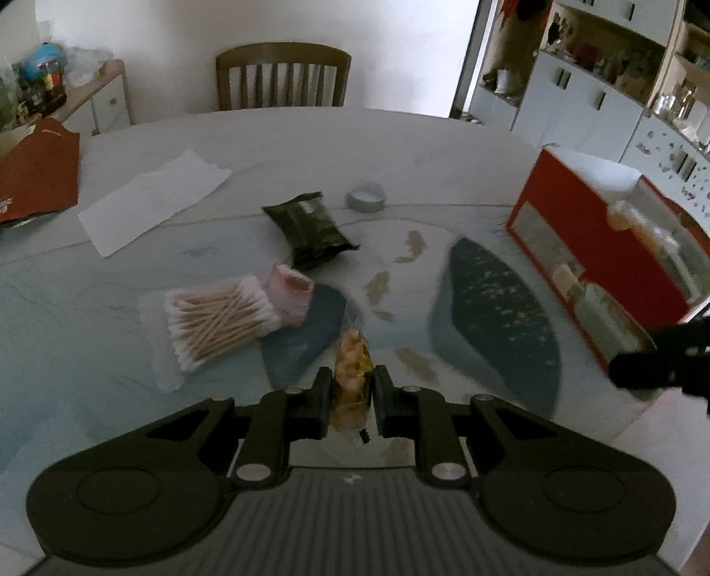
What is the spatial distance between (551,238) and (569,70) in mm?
2337

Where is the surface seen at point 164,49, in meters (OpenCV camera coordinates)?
(-0.632, -0.822, 0.746)

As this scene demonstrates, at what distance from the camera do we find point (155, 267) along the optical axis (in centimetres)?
24.5

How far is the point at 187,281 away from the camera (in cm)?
24.2

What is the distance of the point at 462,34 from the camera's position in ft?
3.145

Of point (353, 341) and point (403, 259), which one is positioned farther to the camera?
point (403, 259)

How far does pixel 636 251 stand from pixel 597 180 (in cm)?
19.9

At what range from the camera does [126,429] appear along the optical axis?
0.529 ft

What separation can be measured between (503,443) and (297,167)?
1.194 ft

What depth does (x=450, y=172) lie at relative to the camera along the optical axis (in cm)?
40.9

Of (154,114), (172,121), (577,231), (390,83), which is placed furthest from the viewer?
(390,83)

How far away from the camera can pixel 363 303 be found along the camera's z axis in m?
0.252

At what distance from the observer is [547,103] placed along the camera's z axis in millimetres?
1820

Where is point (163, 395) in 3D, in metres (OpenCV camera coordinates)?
(-0.122, 0.065, 0.182)

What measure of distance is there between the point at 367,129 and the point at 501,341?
1.219 ft

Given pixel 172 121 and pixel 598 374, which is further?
pixel 172 121

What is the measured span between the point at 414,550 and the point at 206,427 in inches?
2.43

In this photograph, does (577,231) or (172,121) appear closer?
(577,231)

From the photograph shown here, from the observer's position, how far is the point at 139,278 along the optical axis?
0.775ft

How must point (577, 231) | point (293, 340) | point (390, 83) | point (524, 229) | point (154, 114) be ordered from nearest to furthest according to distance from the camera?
point (293, 340) → point (577, 231) → point (524, 229) → point (154, 114) → point (390, 83)

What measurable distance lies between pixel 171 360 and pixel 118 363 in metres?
0.044

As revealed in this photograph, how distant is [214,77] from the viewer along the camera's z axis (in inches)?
35.49

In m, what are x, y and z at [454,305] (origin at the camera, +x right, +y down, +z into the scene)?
(0.082, 0.009, 0.262)
